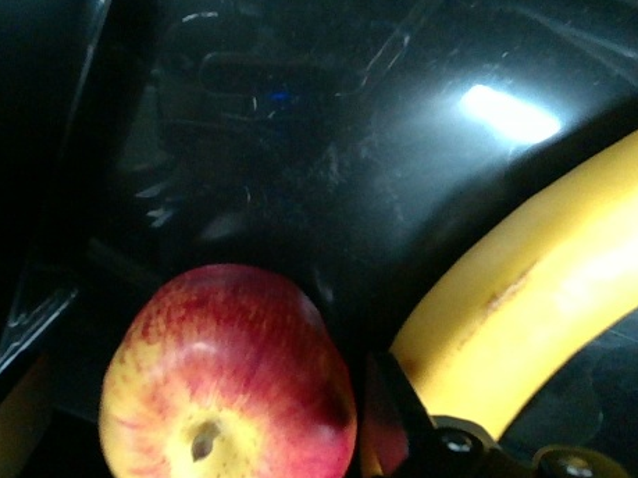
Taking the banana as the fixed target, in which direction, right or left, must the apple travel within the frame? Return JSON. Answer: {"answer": "right"}
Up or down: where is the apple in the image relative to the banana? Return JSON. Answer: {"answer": "down"}
